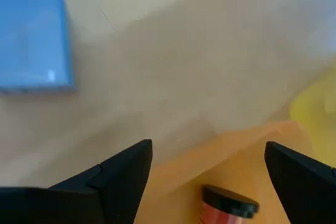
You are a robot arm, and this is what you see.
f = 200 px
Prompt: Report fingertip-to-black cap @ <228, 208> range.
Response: Looks like 57 mm.

